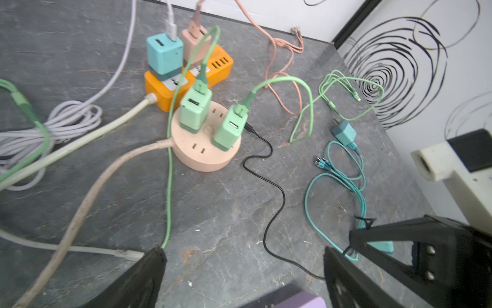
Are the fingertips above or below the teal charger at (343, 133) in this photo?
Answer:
In the photo, the fingertips are below the teal charger at (343, 133).
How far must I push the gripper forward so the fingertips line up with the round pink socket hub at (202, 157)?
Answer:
That'd be 142 millimetres.
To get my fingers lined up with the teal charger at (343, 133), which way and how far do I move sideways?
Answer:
Close to 232 millimetres right.
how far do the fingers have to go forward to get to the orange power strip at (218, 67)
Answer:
277 millimetres in the pointing direction.
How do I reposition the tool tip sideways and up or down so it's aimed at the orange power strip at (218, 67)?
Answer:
Translate 42 millimetres left and 84 millimetres up.
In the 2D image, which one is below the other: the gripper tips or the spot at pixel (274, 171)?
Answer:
In the 2D image, the gripper tips are below the spot at pixel (274, 171).
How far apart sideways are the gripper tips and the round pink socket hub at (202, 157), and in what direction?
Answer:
Roughly 53 millimetres left.
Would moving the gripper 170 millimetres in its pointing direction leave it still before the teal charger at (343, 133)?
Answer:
yes
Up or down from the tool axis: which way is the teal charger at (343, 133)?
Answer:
Go down.
